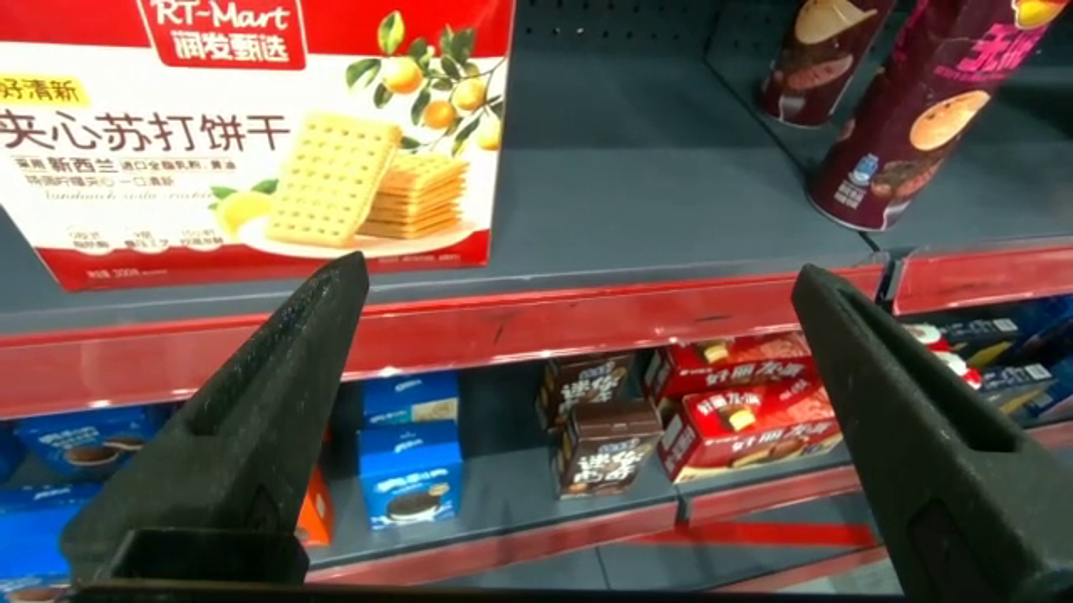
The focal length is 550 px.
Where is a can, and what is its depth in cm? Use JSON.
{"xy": [966, 41], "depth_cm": 31.5}
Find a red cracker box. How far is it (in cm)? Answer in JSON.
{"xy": [247, 136], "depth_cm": 24.3}
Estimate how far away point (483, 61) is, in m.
0.235
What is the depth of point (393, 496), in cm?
56.8
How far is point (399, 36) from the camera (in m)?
0.220
